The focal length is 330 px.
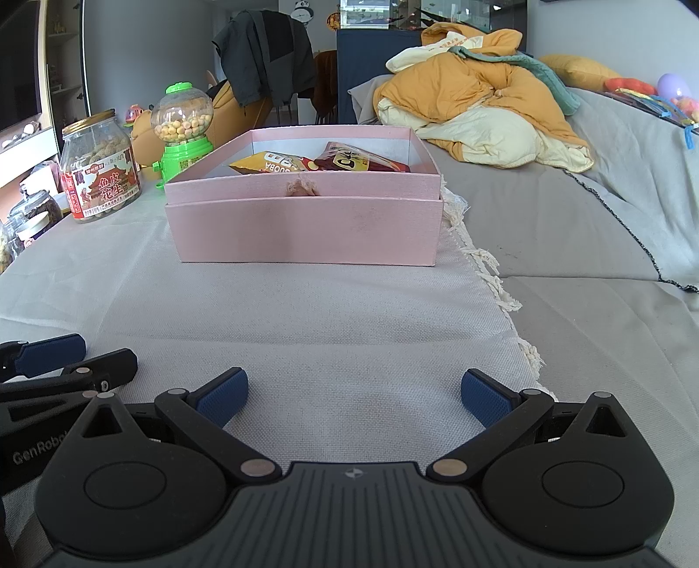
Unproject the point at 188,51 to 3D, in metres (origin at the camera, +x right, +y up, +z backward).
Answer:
(-2.175, 3.176, -2.931)

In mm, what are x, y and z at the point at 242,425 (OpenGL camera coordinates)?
(-49, -58, -129)

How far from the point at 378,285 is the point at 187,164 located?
0.310m

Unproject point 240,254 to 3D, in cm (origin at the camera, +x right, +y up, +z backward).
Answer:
(-8.3, 2.9, -22.6)

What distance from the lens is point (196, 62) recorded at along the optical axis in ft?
10.457

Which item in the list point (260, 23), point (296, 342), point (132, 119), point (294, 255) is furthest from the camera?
point (132, 119)

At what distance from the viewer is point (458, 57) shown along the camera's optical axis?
81.7cm

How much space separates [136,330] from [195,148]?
0.280 metres

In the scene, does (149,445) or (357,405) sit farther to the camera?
(357,405)

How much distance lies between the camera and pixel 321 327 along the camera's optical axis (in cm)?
17.9

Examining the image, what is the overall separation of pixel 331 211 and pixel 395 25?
163.5 centimetres

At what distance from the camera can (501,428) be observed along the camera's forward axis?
0.068 metres

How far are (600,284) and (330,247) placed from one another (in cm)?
38.7

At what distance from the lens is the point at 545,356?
0.251 m

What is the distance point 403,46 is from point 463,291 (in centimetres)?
150.4

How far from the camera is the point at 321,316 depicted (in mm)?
186

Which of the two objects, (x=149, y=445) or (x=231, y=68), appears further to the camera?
(x=231, y=68)

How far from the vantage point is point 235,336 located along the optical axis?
0.563ft

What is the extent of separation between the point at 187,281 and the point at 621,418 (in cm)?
25.0

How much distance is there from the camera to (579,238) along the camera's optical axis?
447 mm

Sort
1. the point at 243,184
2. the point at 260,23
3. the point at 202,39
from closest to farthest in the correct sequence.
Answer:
1. the point at 243,184
2. the point at 260,23
3. the point at 202,39

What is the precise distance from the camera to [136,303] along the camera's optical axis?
19.3 cm

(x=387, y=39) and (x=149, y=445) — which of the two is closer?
(x=149, y=445)
